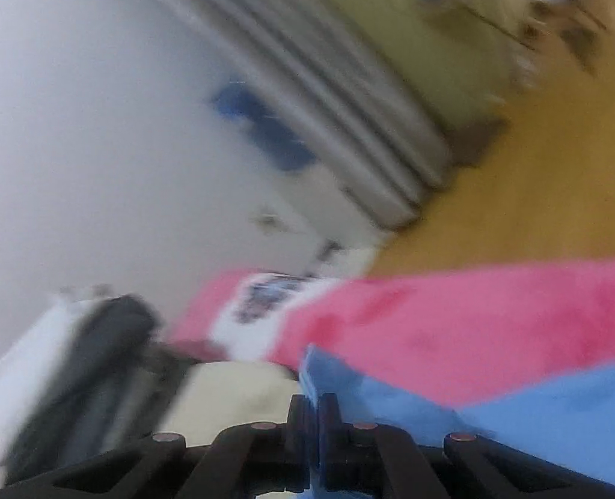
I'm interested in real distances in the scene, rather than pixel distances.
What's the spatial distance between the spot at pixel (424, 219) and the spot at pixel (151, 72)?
100.6 cm

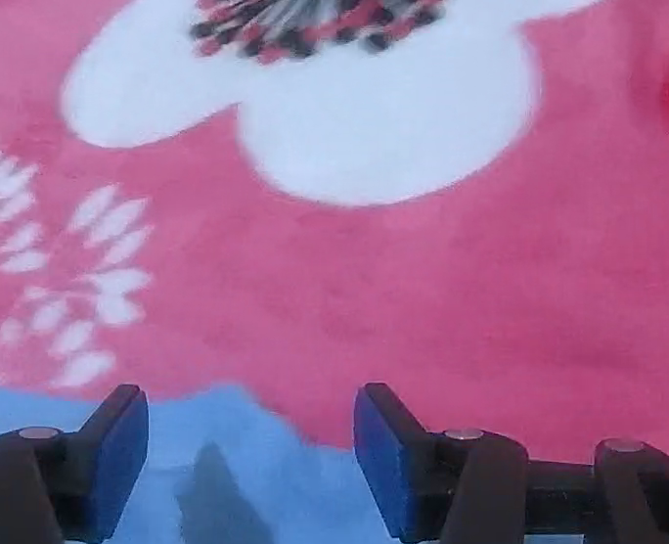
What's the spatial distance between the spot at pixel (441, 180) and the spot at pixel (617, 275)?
6.3 cm

